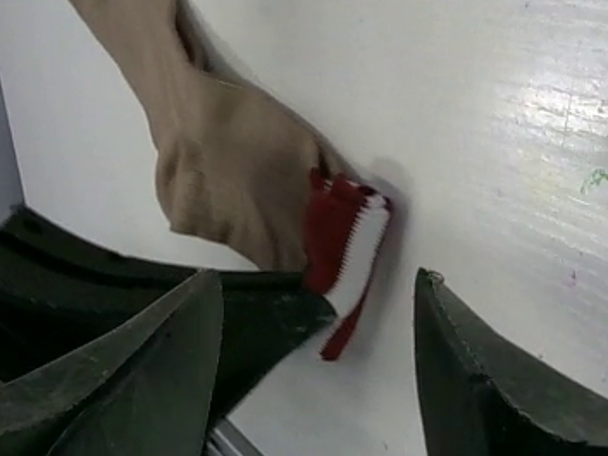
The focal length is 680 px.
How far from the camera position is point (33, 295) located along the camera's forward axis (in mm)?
223

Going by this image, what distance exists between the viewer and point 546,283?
7.27 inches

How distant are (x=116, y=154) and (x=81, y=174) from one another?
0.085 m

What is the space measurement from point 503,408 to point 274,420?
0.290m

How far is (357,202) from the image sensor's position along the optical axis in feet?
0.729

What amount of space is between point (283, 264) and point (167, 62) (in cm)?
11.0

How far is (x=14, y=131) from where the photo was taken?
0.641 m

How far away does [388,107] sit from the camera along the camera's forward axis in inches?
8.54

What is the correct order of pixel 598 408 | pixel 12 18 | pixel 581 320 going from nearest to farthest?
1. pixel 598 408
2. pixel 581 320
3. pixel 12 18

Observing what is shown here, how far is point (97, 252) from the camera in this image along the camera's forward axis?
25.5 centimetres

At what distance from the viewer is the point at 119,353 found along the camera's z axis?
3.88 inches

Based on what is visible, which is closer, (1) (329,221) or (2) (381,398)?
(1) (329,221)

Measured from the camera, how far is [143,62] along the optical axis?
33.7 centimetres

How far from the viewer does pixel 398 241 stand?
23.2 centimetres

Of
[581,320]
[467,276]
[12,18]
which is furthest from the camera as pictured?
[12,18]

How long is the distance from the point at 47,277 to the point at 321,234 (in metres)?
0.093

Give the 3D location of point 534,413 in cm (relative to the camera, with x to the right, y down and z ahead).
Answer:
(2.5, 2.0, 7.4)

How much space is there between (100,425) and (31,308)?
0.507 ft

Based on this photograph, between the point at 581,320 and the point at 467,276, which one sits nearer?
the point at 581,320

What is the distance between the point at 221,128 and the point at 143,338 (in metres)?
0.197

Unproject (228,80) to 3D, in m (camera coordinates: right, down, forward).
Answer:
(-0.033, -0.064, 0.293)

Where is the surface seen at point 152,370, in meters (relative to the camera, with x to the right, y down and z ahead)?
(-0.022, 0.020, 0.099)

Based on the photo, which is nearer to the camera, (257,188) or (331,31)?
(331,31)
